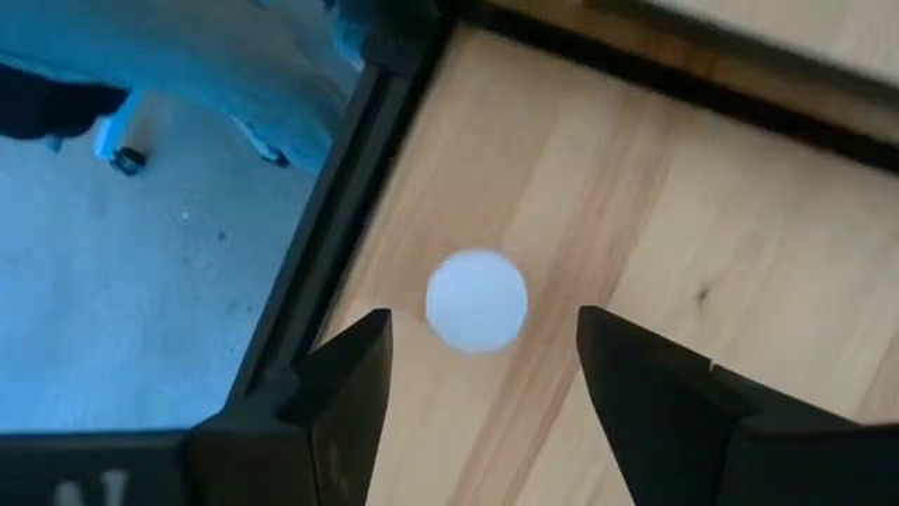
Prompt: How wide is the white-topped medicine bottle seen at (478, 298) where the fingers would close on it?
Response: 26 millimeters

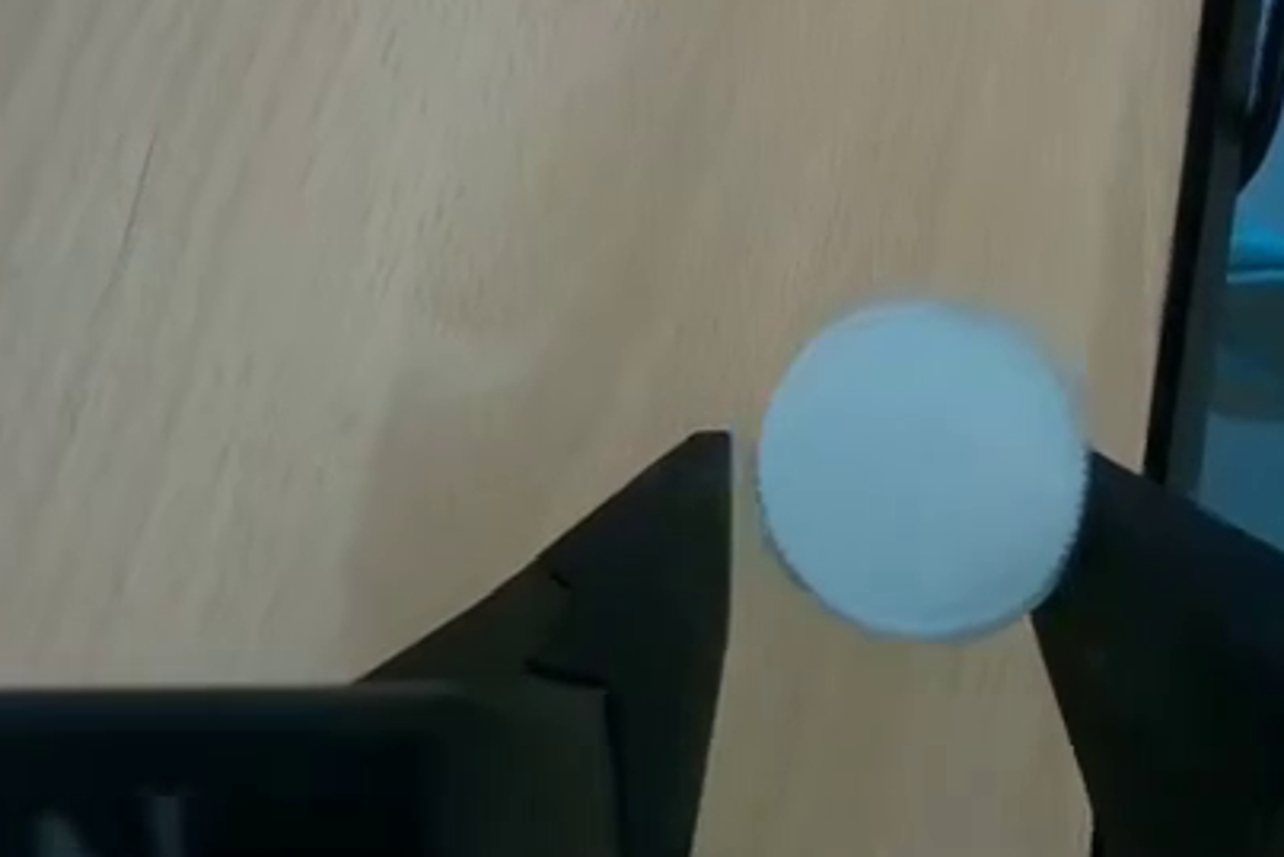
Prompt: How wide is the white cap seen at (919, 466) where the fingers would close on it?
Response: 27 millimeters

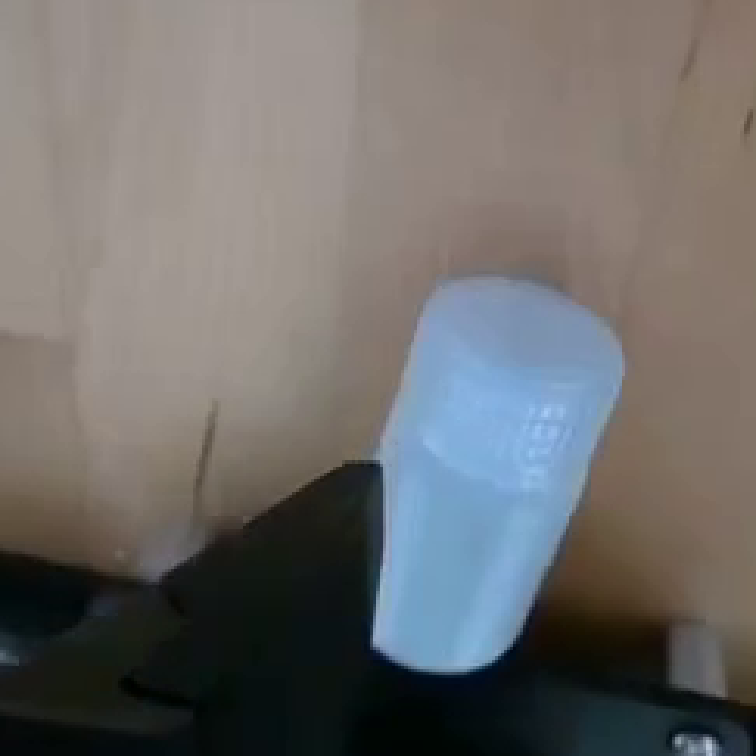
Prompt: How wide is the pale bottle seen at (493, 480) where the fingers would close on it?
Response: 33 millimeters

